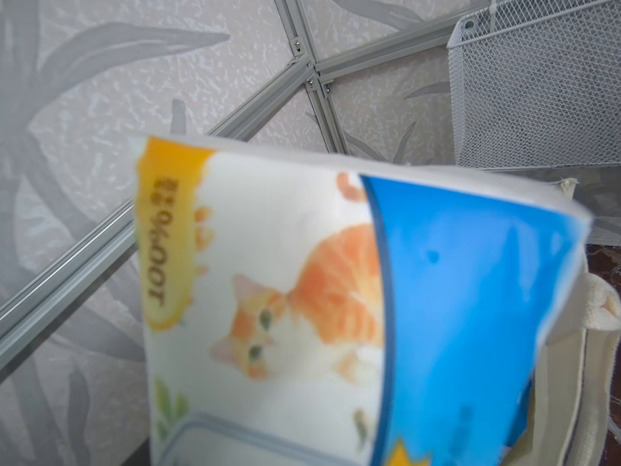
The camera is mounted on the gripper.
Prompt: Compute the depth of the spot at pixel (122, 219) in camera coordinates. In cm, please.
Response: 27.6 centimetres.

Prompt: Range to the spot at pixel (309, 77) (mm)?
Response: 504 millimetres.

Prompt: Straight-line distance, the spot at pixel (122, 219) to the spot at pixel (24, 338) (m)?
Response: 0.118 metres.

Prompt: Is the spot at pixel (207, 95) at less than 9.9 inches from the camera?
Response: Nope.

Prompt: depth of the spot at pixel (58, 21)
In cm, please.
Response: 25.2 centimetres.

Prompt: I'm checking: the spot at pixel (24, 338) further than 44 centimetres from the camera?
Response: Nope.

